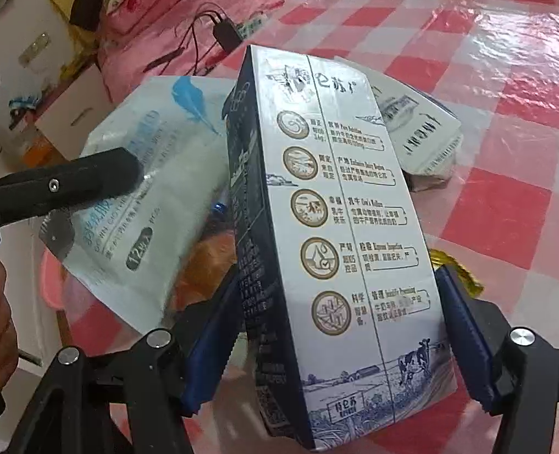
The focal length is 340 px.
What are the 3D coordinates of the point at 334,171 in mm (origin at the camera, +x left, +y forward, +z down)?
(-17, 103, -17)

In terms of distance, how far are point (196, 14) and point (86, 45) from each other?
1.059 m

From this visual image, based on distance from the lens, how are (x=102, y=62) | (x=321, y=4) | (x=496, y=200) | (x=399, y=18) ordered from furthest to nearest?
(x=102, y=62) → (x=321, y=4) → (x=399, y=18) → (x=496, y=200)

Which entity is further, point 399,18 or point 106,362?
point 399,18

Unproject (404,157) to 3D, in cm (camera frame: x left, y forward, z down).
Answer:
(-7.3, 18.6, -4.0)

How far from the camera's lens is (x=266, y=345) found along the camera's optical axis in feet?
0.297

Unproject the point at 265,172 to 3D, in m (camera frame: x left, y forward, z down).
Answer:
(0.004, 0.094, -0.015)

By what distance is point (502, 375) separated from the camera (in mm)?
60

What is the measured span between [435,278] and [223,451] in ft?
0.499

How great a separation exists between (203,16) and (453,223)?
1.198m

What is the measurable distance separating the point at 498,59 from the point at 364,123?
0.216 m

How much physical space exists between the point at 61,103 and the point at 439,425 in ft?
6.814

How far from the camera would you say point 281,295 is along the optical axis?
85mm

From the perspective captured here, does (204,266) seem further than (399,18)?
No

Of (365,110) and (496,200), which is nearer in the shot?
(365,110)

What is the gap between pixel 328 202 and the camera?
0.321ft

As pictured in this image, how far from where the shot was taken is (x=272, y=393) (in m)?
0.089

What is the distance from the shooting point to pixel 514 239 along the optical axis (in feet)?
0.497

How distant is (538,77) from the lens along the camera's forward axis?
0.636 ft

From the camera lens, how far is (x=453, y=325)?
0.286 ft

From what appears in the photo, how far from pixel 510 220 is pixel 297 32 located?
14.11 inches

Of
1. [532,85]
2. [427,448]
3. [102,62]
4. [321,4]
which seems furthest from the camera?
[102,62]

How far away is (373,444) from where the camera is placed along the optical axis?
133mm
